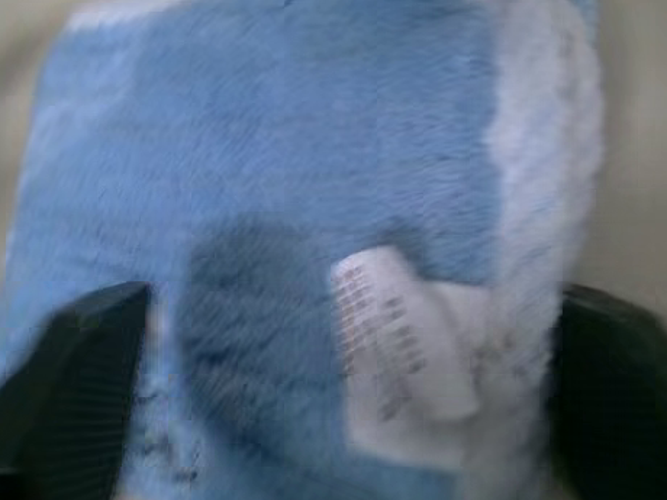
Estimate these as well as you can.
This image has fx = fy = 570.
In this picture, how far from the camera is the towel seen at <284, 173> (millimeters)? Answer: about 108 millimeters
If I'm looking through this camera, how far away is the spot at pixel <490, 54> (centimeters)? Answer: about 9.0 centimeters
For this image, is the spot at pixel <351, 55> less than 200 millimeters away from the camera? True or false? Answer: true
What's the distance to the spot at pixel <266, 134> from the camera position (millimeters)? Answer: about 112 millimeters
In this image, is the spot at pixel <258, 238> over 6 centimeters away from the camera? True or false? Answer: true
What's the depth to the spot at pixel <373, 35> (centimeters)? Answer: about 10.4 centimeters
